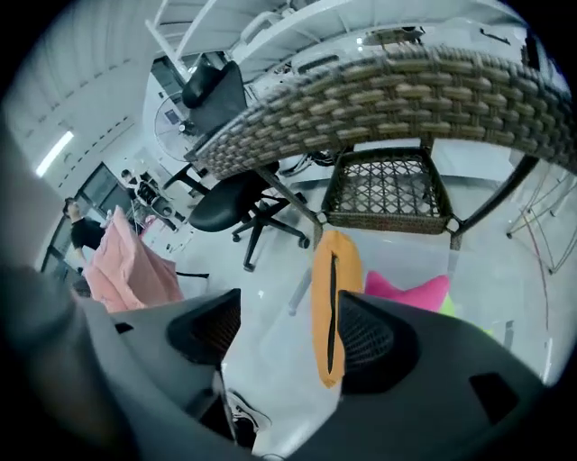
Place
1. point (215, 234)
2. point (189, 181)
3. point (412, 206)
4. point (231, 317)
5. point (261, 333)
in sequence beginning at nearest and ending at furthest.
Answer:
1. point (231, 317)
2. point (412, 206)
3. point (261, 333)
4. point (189, 181)
5. point (215, 234)

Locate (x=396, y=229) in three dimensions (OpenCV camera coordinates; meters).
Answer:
(0.296, 0.005, 0.319)

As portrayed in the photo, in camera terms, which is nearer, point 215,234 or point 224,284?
point 224,284

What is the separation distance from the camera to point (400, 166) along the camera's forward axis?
1.341 feet

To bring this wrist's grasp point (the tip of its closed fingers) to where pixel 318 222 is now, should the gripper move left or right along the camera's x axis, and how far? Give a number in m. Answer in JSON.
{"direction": "right", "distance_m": 0.096}

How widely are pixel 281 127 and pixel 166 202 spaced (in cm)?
369.8

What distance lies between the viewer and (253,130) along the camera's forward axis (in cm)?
13.0

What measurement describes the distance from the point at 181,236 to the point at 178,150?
2.486 metres

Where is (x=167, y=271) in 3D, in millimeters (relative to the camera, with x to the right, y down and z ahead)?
(-750, 273, 650)

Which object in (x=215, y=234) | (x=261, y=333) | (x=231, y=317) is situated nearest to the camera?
(x=231, y=317)

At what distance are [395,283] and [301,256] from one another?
53.1 centimetres

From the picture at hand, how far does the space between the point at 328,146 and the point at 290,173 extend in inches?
36.67

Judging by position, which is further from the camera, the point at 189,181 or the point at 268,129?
the point at 189,181

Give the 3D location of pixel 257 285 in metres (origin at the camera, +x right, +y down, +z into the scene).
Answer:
(-0.192, 0.357, 0.778)

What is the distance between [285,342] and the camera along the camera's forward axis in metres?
0.518

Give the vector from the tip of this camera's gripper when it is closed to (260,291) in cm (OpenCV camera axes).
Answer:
(-16.3, 32.4, 64.0)

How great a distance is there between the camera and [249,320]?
0.654 meters

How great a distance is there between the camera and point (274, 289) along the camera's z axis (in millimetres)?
714

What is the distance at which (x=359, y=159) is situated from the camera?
1.706ft

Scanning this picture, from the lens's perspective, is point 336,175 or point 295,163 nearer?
point 336,175

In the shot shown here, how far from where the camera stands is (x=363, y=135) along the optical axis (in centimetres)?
9.0

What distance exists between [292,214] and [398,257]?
2.549ft

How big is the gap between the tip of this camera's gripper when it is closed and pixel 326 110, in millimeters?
153

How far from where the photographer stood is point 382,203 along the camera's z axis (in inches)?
14.45

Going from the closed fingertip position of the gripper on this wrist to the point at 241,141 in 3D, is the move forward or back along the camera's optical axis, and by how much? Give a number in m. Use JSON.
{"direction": "forward", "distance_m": 0.043}

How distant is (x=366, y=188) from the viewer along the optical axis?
0.433m
